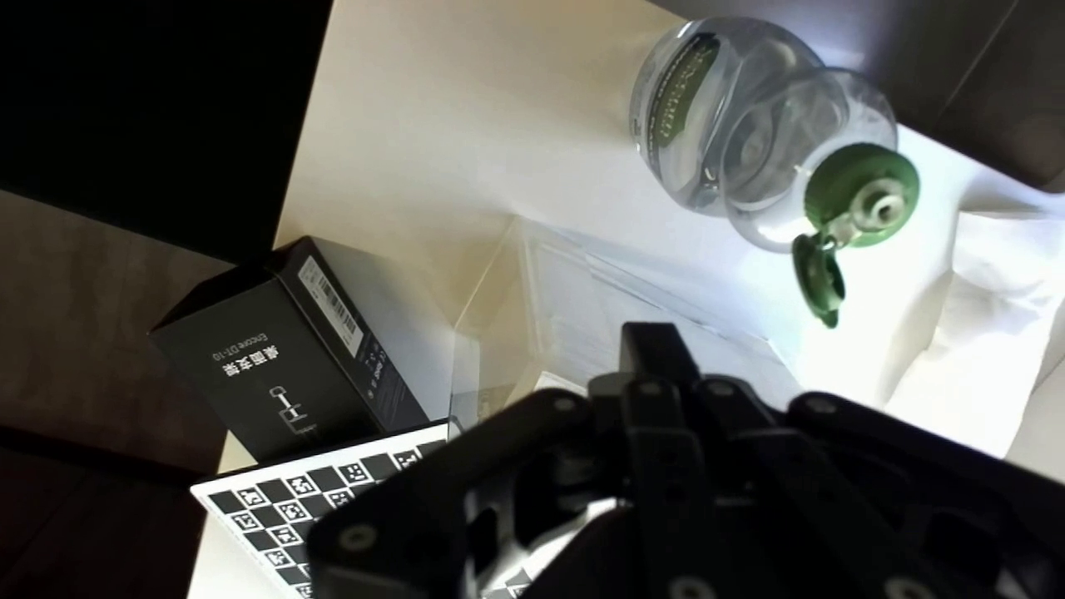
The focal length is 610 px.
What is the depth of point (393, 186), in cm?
38.6
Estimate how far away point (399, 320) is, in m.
0.427
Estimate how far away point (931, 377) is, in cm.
45.4
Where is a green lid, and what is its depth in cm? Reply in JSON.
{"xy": [863, 188], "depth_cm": 17.3}
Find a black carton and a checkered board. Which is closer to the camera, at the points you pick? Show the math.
Black carton: pixel (268, 339), depth ~ 35.4 cm
Checkered board: pixel (268, 500), depth ~ 40.3 cm
Compare the depths: 35.4 < 40.3
Closer: black carton
